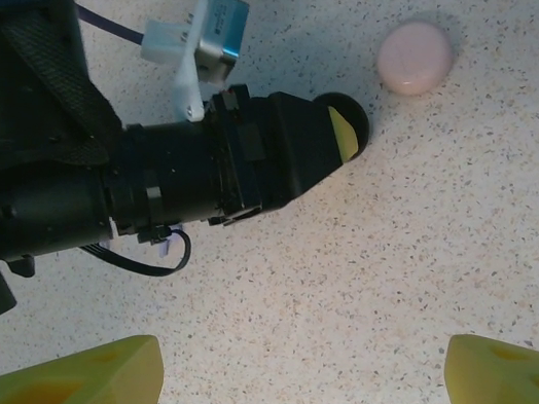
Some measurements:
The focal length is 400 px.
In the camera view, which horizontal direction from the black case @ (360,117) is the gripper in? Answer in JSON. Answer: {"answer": "left"}
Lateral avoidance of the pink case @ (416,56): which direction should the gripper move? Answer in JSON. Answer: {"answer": "left"}
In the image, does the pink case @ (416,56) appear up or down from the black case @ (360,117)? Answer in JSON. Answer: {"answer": "up"}
